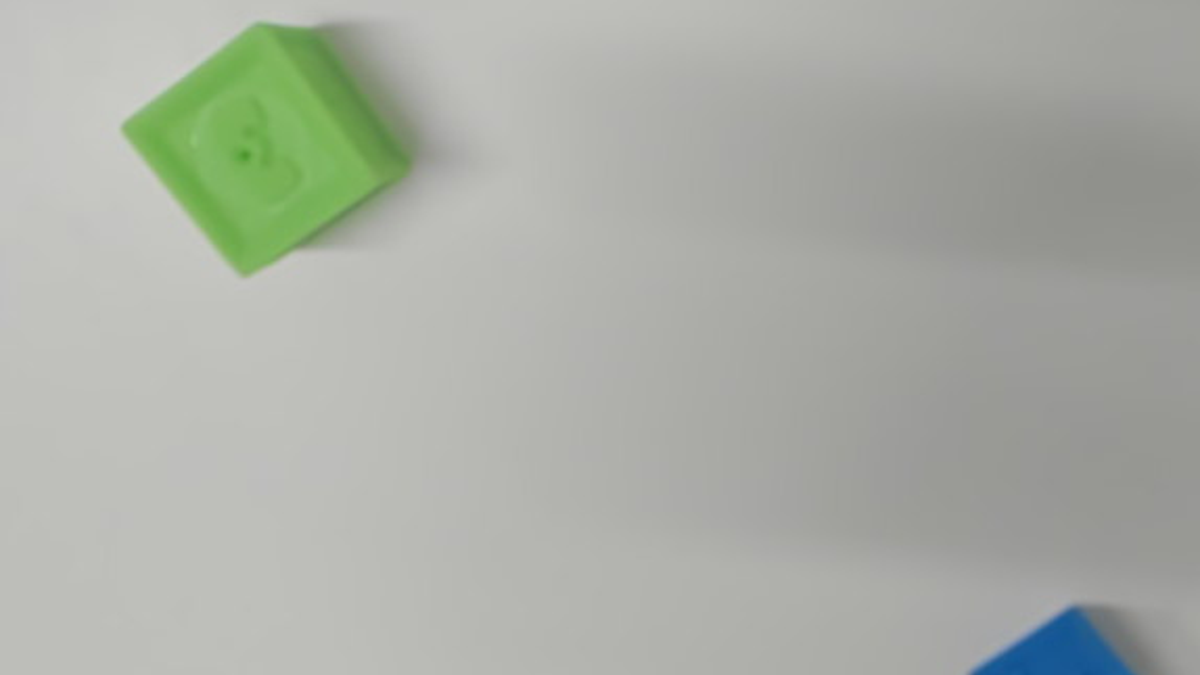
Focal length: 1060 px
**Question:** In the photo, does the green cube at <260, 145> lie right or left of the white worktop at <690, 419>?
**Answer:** left

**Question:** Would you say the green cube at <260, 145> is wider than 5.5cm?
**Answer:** yes

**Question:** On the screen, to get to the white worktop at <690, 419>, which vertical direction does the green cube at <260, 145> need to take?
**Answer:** down

